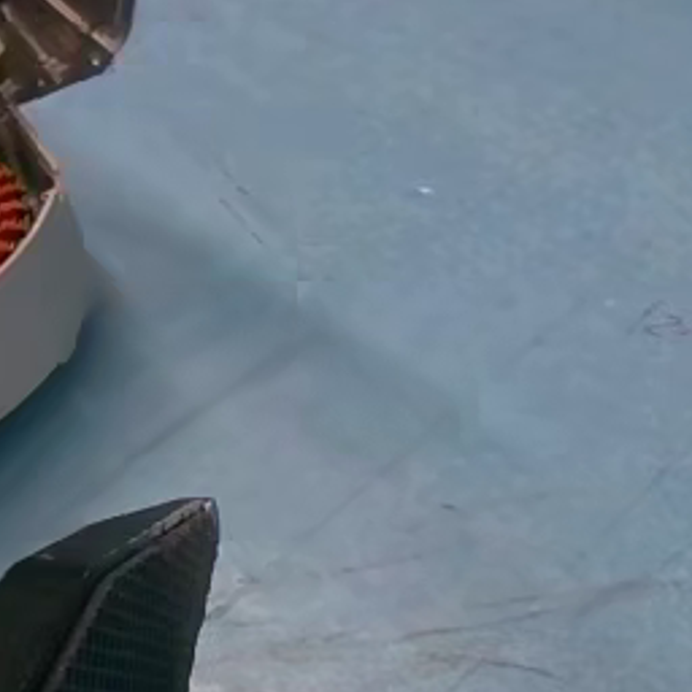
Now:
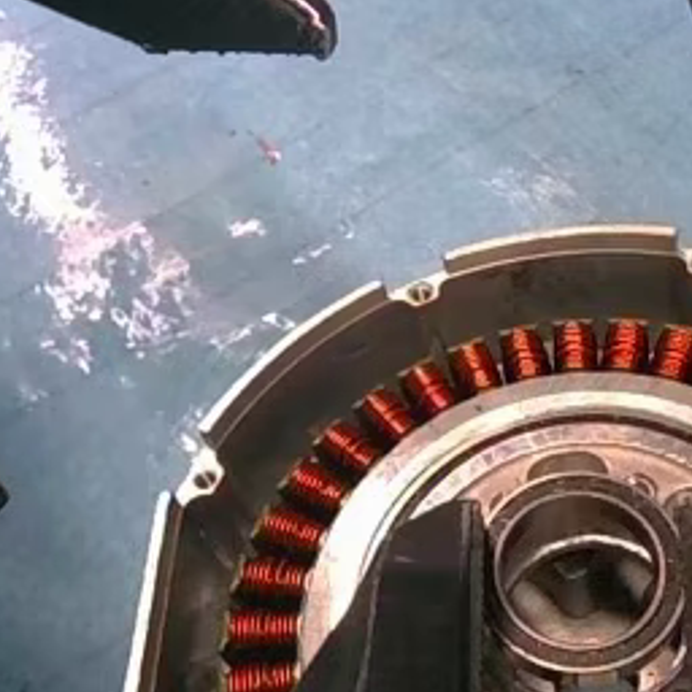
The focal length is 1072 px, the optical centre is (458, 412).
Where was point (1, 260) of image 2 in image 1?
out of view
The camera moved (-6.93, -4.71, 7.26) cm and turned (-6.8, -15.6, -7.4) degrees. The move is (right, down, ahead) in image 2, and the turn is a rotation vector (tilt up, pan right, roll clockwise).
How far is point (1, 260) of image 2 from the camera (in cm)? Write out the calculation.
Same point in image 1: out of view, so can't triangulate
Estimated depth ≈ 19.8 cm
